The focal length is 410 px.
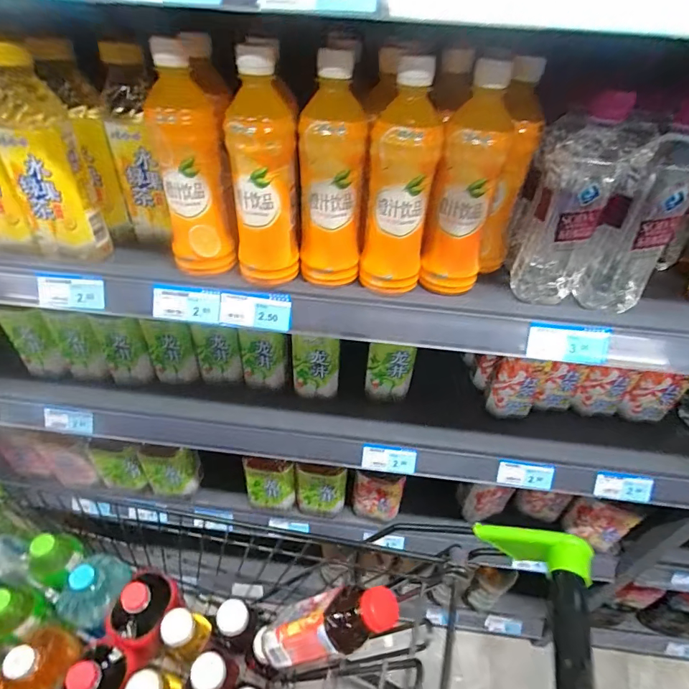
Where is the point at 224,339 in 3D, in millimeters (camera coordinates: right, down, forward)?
(-175, -7, 603)

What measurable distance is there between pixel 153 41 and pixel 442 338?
0.373 m

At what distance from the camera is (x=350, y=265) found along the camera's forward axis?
450 millimetres

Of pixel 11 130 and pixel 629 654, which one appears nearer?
pixel 11 130

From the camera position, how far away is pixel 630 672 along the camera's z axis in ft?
3.555

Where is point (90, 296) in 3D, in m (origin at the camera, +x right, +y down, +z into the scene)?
(-0.287, -0.054, 0.466)

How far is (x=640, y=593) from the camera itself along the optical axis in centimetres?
90.8

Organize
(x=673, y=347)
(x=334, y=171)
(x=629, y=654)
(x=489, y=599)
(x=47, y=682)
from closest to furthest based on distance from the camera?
(x=334, y=171)
(x=673, y=347)
(x=47, y=682)
(x=489, y=599)
(x=629, y=654)

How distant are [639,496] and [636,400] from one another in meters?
0.139

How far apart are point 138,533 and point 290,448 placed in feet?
1.107

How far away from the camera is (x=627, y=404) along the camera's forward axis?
636 mm

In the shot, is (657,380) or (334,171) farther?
(657,380)

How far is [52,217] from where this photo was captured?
0.436 meters

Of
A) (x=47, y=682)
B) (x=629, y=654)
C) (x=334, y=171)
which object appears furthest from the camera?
(x=629, y=654)

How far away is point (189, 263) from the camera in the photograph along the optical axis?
44.9 centimetres

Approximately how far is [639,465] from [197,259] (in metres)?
0.669

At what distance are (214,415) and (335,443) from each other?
19.0cm

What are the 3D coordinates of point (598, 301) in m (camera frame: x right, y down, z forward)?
(0.275, -0.047, 0.447)

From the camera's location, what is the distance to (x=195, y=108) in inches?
14.48

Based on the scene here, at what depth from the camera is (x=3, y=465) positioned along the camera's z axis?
803mm

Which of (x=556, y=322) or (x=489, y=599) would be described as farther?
(x=489, y=599)

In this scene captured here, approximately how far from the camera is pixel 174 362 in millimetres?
636

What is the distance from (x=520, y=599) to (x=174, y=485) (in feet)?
2.957
